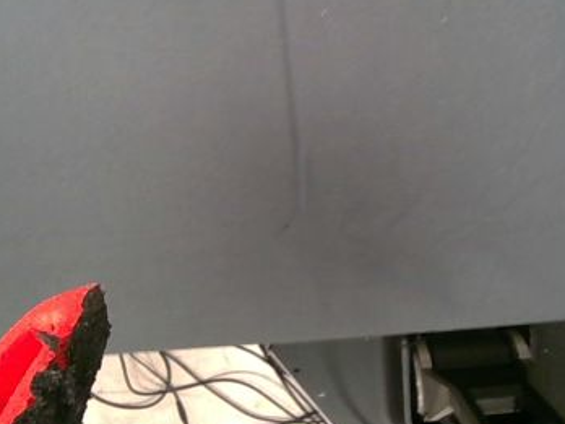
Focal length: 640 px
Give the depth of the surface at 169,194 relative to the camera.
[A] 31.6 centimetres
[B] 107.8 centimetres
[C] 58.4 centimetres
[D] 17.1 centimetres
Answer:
[A] 31.6 centimetres
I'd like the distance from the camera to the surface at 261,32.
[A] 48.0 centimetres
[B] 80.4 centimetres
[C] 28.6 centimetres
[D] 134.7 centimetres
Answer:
[C] 28.6 centimetres
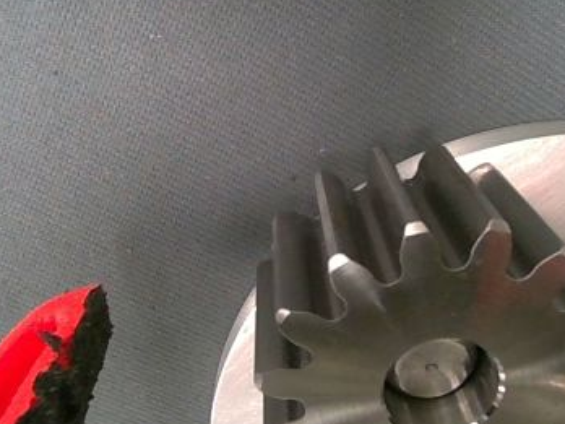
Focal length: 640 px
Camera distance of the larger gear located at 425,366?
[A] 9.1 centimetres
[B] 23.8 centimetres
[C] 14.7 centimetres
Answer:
[A] 9.1 centimetres
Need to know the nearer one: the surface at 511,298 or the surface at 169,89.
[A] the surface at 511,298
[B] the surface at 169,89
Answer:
[A] the surface at 511,298
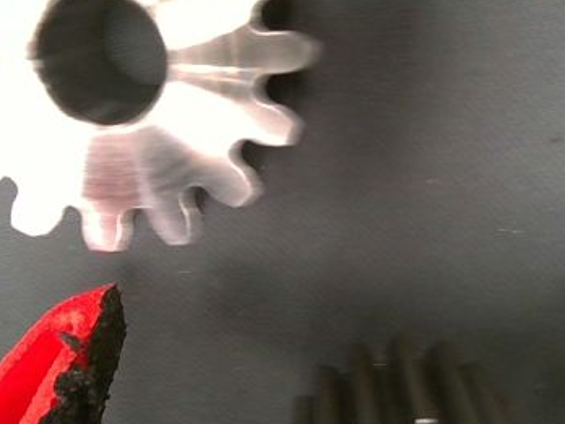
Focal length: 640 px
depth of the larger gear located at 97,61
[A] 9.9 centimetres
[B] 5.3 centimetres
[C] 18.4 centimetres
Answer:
[A] 9.9 centimetres
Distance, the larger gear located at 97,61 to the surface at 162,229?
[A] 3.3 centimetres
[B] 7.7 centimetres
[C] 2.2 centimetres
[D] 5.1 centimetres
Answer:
[A] 3.3 centimetres
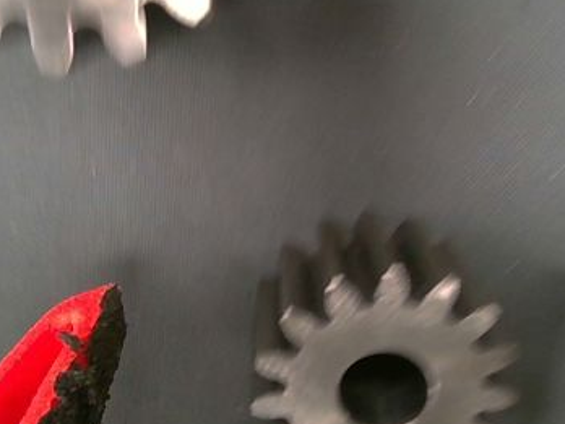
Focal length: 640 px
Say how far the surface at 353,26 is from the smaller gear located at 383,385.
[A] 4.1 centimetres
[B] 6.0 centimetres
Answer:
[B] 6.0 centimetres
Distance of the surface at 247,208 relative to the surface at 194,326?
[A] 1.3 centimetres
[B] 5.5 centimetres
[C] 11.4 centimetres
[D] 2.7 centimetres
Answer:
[D] 2.7 centimetres
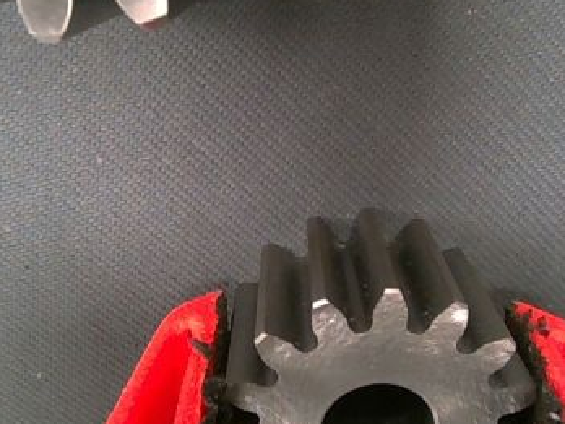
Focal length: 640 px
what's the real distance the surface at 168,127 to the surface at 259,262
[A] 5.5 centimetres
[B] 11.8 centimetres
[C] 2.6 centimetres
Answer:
[C] 2.6 centimetres
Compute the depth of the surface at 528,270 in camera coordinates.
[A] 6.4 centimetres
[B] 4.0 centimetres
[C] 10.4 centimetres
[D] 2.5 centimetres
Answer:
[C] 10.4 centimetres
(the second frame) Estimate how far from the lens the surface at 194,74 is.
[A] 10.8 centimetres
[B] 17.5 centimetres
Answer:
[A] 10.8 centimetres
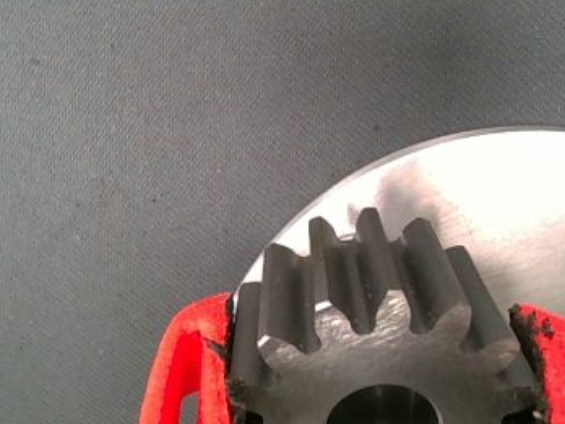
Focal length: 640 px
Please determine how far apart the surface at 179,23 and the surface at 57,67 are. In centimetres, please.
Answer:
2.8 centimetres
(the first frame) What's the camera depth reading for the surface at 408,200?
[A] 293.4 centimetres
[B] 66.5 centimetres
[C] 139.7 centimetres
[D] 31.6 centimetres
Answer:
[D] 31.6 centimetres
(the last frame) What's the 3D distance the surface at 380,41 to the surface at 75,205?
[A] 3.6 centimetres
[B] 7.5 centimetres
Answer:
[B] 7.5 centimetres
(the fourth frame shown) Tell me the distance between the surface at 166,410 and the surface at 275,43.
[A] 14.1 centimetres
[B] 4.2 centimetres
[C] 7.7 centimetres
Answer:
[C] 7.7 centimetres
